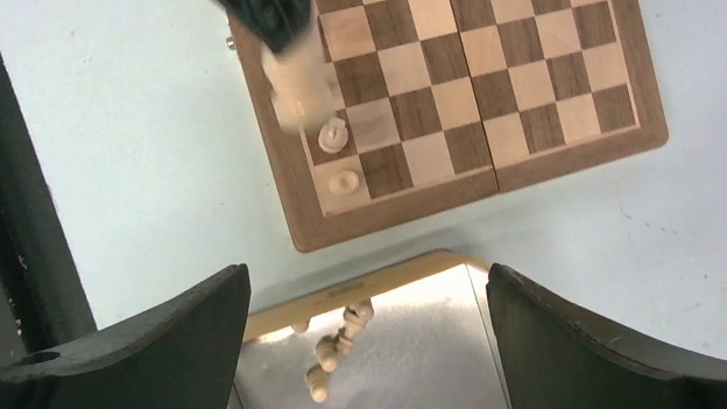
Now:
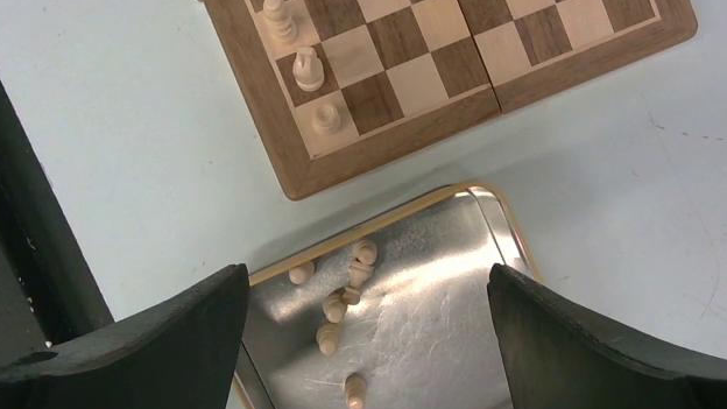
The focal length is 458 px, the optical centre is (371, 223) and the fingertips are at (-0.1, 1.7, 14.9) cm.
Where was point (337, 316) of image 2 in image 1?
[331, 366]
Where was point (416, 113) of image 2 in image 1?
[425, 185]
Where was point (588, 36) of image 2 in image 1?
[580, 134]
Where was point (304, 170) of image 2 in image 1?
[316, 226]
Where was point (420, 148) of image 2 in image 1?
[424, 216]
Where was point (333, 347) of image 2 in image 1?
[321, 391]
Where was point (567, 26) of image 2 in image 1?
[563, 122]
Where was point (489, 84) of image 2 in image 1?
[492, 166]
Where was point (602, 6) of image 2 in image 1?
[594, 109]
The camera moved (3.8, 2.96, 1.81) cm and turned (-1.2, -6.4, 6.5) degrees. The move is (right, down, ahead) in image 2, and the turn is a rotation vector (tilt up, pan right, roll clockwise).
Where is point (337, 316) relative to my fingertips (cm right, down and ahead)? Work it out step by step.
Match in image 1: (331, 366)
Lens distortion: small
With the camera's turn undone = (331, 366) rotated by (1.2, 6.4, -6.5) degrees = (398, 356)
Parallax in x = 398 - 337 = 61 px
Pixels from centre = 398 - 371 = 27 px
Depth = (focal length * move right - pixels from centre * move ahead) / parallax = (458 * 3.8 - 27 * 1.81) / 61 = (1740.4 - 48.87) / 61 = 1691.53 / 61 = 27.7 cm
Right of the camera = (x - centre x) * depth / focal length = (337 - 371) * 27.7 / 458 = -2.1 cm
Down from the camera = (y - centre y) * depth / focal length = (316 - 223) * 27.7 / 458 = 5.6 cm
From the fingertips = (right, down, depth) - fingertips = (-2.1, 5.6, 27.7) - (-0.1, 1.7, 14.9) = (-2.0, 3.9, 12.8) cm
Between the fingers? no
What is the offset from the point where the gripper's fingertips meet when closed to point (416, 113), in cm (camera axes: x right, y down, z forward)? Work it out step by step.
Match in image 1: (425, 185)
Lens distortion: small
With the camera's turn undone = (425, 185) rotated by (1.2, 6.4, -6.5) degrees = (472, 166)
Parallax in x = 472 - 416 = 56 px
Pixels from centre = 472 - 371 = 101 px
Depth = (focal length * move right - pixels from centre * move ahead) / parallax = (458 * 3.8 - 101 * 1.81) / 56 = (1740.4 - 182.81) / 56 = 1557.59 / 56 = 27.8 cm
Right of the camera = (x - centre x) * depth / focal length = (416 - 371) * 27.8 / 458 = 2.7 cm
Down from the camera = (y - centre y) * depth / focal length = (113 - 223) * 27.8 / 458 = -6.7 cm
From the fingertips = (right, down, depth) - fingertips = (2.7, -6.7, 27.8) - (-0.1, 1.7, 14.9) = (2.8, -8.4, 12.9) cm
Between the fingers? no
